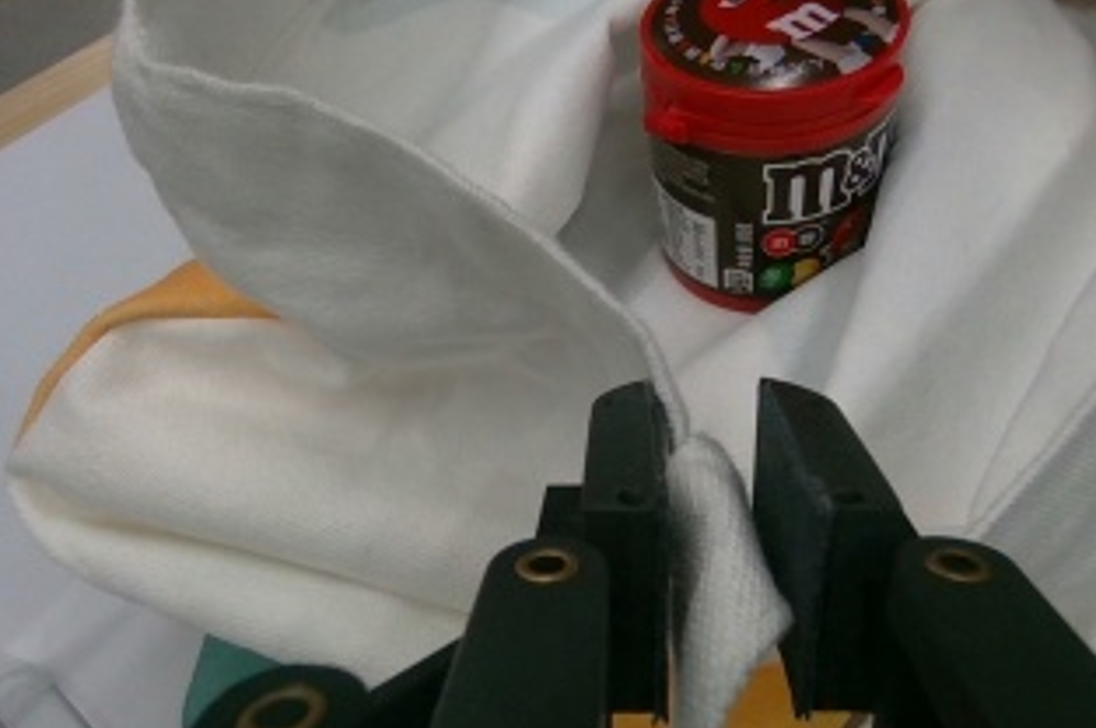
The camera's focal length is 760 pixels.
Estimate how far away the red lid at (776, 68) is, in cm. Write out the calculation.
Real size: about 5.7 cm
Opposite edges: (642, 68), (898, 68)
Size in pixels = 898 - 642 = 256 px
Distance = focal length * real size / size in pixels = 760 * 5.7 / 256 = 16.9 cm
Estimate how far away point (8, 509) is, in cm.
21.3
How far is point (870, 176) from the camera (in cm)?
19.0
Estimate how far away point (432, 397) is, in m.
0.135
